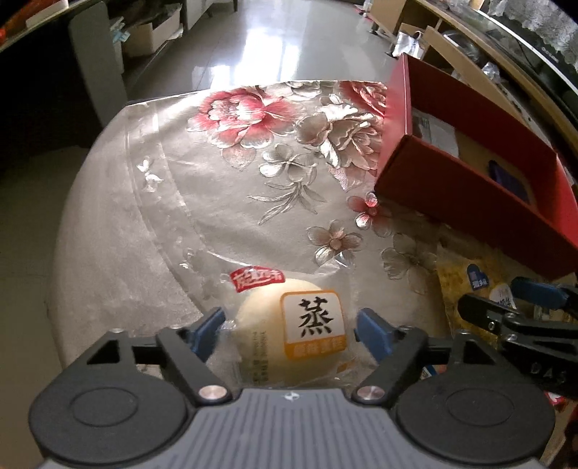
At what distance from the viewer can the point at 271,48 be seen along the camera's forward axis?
0.860m

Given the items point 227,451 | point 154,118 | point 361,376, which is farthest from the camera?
point 154,118

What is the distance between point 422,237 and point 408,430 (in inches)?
7.54

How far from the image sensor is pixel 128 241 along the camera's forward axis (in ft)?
0.557

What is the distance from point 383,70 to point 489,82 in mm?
659

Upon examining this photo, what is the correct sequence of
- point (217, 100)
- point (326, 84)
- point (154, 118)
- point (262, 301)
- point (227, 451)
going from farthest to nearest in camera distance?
point (326, 84) > point (217, 100) > point (154, 118) > point (262, 301) > point (227, 451)

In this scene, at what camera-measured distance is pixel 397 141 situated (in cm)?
17.2

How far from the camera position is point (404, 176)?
0.189 meters

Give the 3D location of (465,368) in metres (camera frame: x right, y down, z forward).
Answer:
(0.051, 0.035, 0.062)

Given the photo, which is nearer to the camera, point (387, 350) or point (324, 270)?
point (387, 350)

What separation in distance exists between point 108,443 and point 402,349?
89 millimetres

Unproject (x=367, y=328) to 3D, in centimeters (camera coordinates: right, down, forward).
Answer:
(3.6, 3.7, 12.0)

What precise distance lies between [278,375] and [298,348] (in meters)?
0.015

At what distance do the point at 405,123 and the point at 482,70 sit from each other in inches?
22.55

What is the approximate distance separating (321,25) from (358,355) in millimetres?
1638

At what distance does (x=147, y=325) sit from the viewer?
15.1cm

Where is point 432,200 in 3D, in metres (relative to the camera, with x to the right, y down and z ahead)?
(0.116, -0.042, 0.198)

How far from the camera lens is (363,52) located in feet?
3.241

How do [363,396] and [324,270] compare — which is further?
[324,270]

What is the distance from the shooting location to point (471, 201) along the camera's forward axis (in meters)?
0.180

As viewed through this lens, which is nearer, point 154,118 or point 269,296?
point 269,296

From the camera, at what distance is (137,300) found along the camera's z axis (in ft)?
0.511

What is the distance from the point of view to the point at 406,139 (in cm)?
15.9
